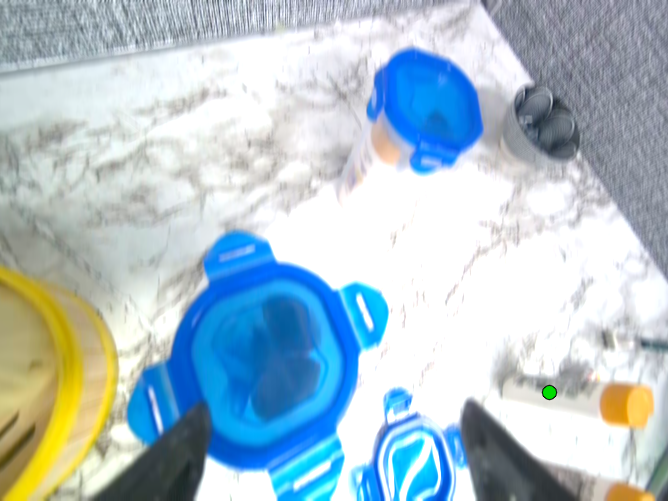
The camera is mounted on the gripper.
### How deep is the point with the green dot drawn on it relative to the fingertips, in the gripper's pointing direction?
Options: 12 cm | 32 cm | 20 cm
12 cm

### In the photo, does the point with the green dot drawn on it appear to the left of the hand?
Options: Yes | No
No

